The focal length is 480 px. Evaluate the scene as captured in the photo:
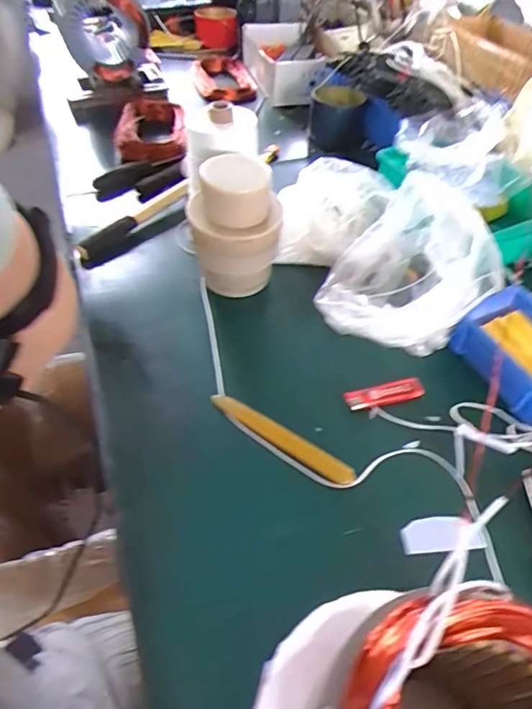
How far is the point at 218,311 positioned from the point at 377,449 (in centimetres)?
26.8

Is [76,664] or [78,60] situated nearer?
[76,664]

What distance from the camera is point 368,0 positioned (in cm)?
108.2

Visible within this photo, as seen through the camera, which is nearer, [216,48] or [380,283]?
[380,283]

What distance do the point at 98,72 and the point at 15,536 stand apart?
90.2 cm

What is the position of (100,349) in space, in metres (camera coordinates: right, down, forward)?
(-0.192, -0.005, 0.557)

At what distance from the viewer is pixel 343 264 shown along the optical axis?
0.63m

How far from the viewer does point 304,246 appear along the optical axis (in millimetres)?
654

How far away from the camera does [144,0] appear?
115.4 centimetres

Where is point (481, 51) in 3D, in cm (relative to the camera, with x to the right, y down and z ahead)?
(39.7, -55.9, 88.6)

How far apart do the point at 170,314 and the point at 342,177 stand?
32.5 centimetres

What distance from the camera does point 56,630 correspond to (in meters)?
0.56

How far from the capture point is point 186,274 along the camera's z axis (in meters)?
0.67

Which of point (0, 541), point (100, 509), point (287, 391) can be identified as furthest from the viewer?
point (100, 509)

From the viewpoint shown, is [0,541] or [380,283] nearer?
[380,283]

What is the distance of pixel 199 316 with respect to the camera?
1.998 feet

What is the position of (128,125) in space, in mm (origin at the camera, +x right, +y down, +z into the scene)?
(-251, -418, 876)

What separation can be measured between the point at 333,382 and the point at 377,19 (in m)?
1.01

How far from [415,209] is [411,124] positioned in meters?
0.22

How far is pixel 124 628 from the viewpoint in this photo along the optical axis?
559 mm

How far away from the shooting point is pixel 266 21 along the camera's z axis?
112.7 centimetres

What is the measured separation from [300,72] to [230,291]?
0.61m

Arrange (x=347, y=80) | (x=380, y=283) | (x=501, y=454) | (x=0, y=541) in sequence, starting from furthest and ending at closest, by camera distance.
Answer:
(x=347, y=80) → (x=0, y=541) → (x=380, y=283) → (x=501, y=454)
